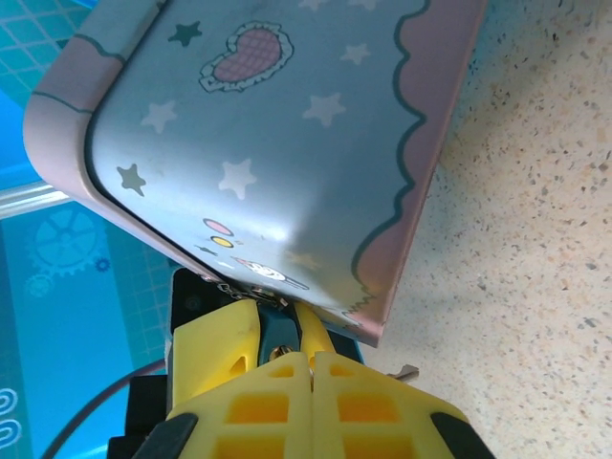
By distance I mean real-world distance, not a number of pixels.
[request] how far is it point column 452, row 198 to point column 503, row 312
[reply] 0.073 metres
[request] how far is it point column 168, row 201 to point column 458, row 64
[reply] 0.056 metres
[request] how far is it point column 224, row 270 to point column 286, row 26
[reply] 0.069 metres
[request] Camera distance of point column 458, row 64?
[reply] 0.063 metres
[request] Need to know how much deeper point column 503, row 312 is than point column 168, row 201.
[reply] 0.145 metres
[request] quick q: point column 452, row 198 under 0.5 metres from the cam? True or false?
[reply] true
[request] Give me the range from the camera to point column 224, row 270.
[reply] 0.112 metres
